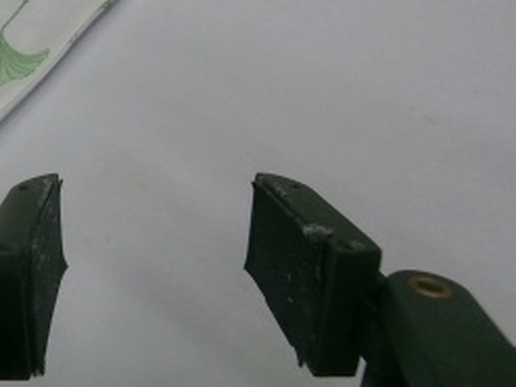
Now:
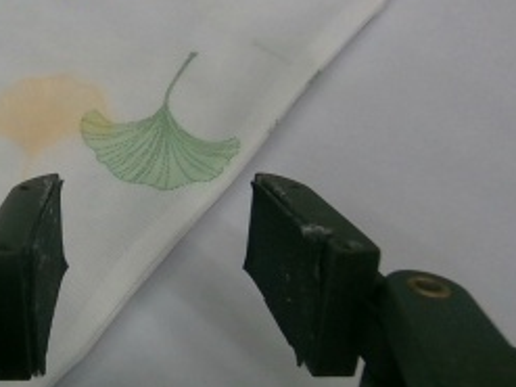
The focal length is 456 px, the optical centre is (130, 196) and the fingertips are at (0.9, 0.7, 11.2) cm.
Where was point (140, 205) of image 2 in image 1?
out of view
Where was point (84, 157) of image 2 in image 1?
out of view
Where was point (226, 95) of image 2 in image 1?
[45, 23]
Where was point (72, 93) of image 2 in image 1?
out of view
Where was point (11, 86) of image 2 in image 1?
out of view
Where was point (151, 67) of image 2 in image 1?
out of view
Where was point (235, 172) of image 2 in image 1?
[45, 70]
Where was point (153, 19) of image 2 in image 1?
out of view
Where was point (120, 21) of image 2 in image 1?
out of view
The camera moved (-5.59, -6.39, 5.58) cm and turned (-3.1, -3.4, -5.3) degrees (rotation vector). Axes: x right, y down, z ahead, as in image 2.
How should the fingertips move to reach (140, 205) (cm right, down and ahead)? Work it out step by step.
Same point in image 1: out of view, so can't triangulate
Depth ≈ 15.2 cm
Right of the camera = (x - centre x) × depth / focal length = (140 - 130) × 15.2 / 456 = 0.3 cm
Down from the camera = (y - centre y) × depth / focal length = (205 - 196) × 15.2 / 456 = 0.3 cm
From the fingertips = (right, down, depth) - fingertips = (0.3, 0.3, 15.2) - (0.9, 0.7, 11.2) = (-0.6, -0.4, 4.0) cm
Is that point where the fingertips would close? no
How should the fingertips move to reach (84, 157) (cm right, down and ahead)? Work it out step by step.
Same point in image 1: out of view, so can't triangulate
Depth ≈ 16.2 cm
Right of the camera = (x - centre x) × depth / focal length = (84 - 130) × 16.2 / 456 = -1.6 cm
Down from the camera = (y - centre y) × depth / focal length = (157 - 196) × 16.2 / 456 = -1.4 cm
From the fingertips = (right, down, depth) - fingertips = (-1.6, -1.4, 16.2) - (0.9, 0.7, 11.2) = (-2.5, -2.1, 5.0) cm
Is that point where the fingertips would close? no
